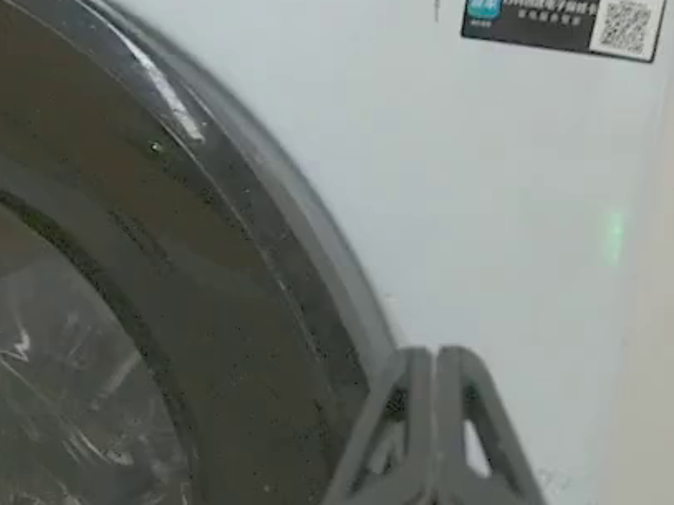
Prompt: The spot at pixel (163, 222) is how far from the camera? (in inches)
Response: 11.8 in

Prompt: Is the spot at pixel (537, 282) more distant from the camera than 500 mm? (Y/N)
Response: N

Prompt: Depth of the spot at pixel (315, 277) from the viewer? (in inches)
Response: 11.0 in

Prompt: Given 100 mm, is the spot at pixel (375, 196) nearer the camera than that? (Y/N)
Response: N

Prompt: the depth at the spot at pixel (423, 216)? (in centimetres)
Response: 29.9 cm

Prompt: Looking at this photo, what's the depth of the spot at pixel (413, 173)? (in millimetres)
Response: 299 mm

